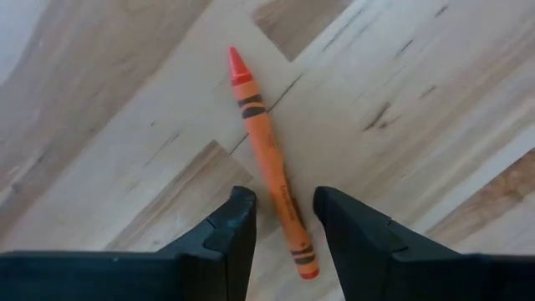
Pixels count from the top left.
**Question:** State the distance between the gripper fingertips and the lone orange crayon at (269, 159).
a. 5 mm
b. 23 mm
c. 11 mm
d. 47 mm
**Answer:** b

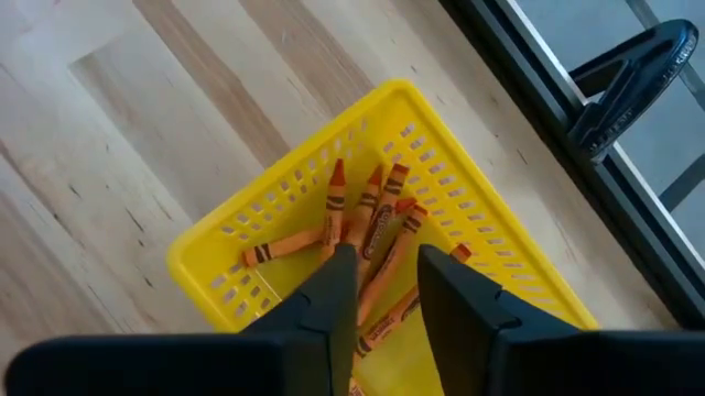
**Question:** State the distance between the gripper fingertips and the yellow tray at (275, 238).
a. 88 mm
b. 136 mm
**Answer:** a

